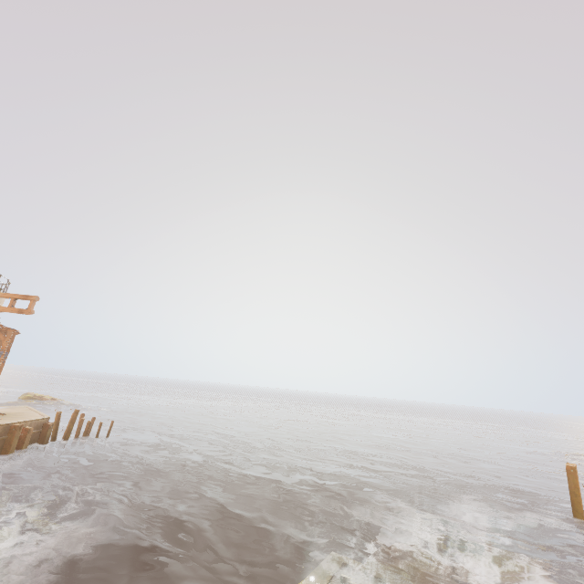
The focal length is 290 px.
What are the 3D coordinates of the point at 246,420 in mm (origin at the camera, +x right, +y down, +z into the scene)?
(-7338, 20828, 47438)

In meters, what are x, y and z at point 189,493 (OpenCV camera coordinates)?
(-5.23, 10.26, 14.89)

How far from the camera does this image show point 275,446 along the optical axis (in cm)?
2847

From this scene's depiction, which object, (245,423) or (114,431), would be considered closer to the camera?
(114,431)

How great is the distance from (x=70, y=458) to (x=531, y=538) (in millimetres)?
25739

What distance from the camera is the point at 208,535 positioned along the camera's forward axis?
11008 mm

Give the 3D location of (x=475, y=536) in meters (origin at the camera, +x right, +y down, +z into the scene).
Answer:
(8.18, 10.86, 12.99)

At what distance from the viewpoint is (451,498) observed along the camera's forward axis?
699 inches

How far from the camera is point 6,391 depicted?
5956 centimetres

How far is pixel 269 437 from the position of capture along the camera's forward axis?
33.2 metres

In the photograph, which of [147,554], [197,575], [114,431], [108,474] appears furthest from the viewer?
[114,431]

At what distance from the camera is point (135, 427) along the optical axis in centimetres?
3189

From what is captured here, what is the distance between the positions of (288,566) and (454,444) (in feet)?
134

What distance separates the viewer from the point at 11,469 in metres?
15.9

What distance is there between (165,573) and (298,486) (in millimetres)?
10221

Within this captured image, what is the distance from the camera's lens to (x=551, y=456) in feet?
125

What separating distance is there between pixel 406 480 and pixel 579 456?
100 ft

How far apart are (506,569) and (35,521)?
15.9 m

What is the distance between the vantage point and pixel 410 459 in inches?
1112

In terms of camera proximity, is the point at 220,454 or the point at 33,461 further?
the point at 220,454

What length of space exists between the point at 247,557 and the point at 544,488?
24.6 meters

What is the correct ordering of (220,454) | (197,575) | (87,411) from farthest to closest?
(87,411), (220,454), (197,575)
